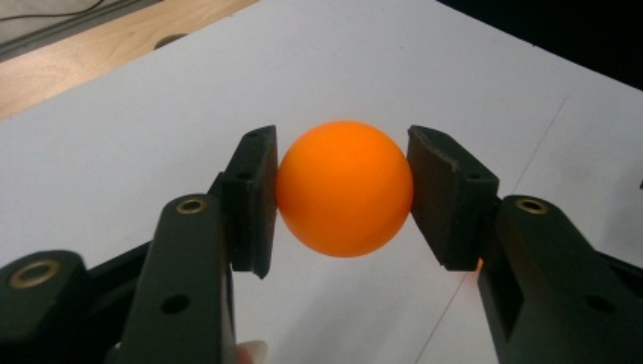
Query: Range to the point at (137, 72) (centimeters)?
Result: 26.8 centimeters
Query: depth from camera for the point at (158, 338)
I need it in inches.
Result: 1.8 inches
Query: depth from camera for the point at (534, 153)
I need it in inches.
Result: 10.0 inches
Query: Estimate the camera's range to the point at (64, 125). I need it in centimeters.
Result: 22.9 centimeters
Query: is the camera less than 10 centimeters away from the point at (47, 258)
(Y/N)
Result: Y
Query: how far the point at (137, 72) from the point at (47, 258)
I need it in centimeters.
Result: 25.0 centimeters
